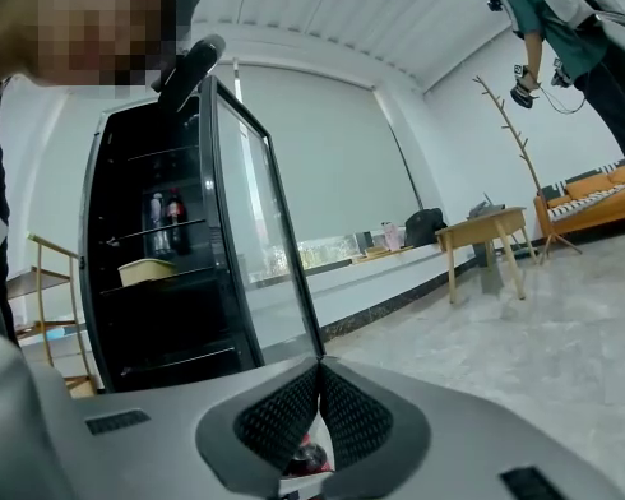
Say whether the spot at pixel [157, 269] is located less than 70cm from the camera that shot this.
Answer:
Yes.
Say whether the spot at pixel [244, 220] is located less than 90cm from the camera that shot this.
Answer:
Yes.
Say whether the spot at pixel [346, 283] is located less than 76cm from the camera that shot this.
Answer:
No.
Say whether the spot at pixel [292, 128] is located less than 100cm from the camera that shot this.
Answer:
No.
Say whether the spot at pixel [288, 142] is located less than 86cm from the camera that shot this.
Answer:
No.
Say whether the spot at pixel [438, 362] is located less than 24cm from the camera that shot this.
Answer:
No.
